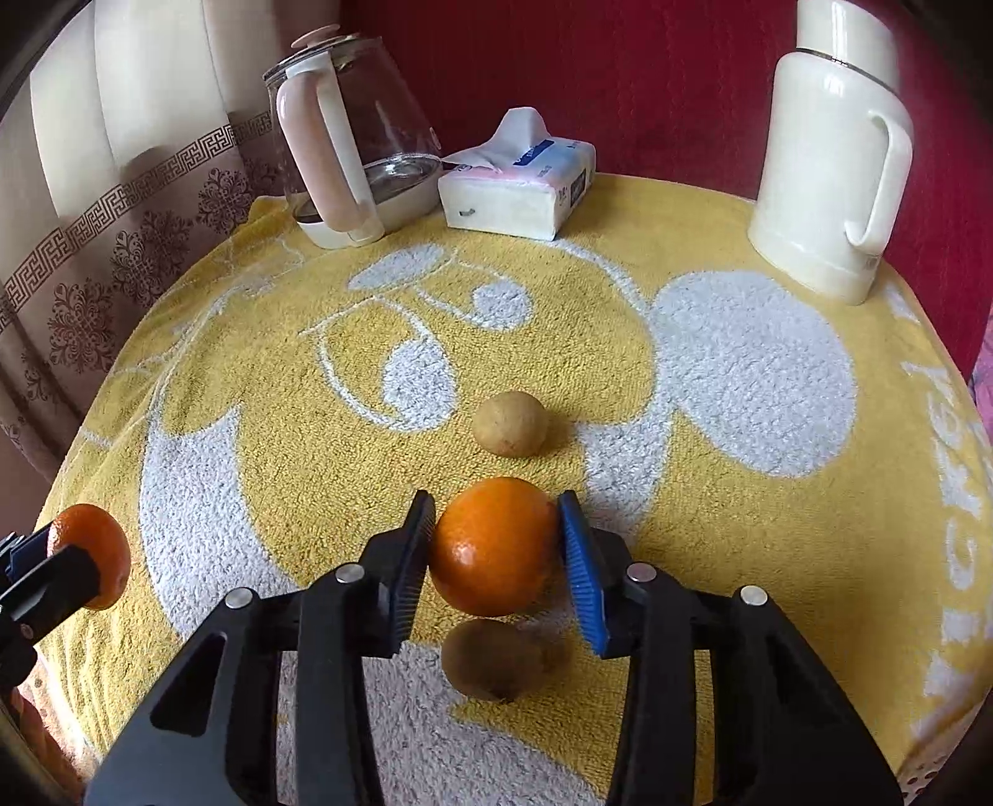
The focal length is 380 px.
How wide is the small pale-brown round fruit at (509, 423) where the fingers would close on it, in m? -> About 0.028 m.
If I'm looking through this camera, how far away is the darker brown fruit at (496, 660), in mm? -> About 85 mm.
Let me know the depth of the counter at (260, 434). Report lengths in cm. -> About 17.4 cm.
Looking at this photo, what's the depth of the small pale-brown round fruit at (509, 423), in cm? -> About 13.7 cm.
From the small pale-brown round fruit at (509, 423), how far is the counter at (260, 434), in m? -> About 0.133 m.
